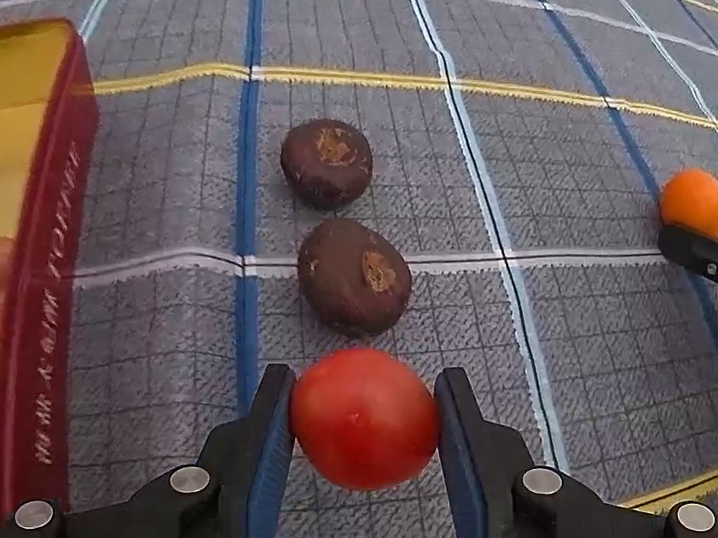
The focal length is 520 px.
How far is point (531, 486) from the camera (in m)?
0.071
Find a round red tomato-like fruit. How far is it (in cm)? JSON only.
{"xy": [365, 418], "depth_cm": 9.7}
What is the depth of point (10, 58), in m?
0.192
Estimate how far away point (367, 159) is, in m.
0.205
